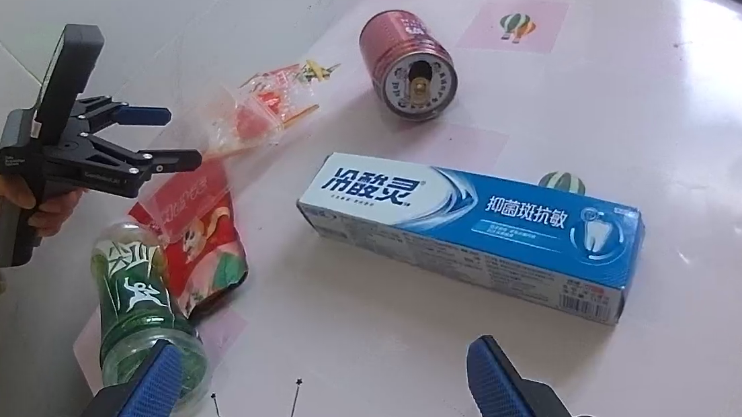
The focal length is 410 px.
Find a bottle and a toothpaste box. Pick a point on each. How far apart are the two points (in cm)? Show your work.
Bottle: at (141, 294), depth: about 25.4 cm
Toothpaste box: at (470, 237), depth: about 18.5 cm
Gap across the image: about 19.6 cm
Depth gap = 25.4 - 18.5 = 6.9 cm
Distance = sqrt(gap across the image^2 + depth gap^2) = sqrt(19.6^2 + 6.9^2) = 20.8 cm
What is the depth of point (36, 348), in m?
0.411
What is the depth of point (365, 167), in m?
0.250
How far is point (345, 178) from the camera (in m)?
0.255
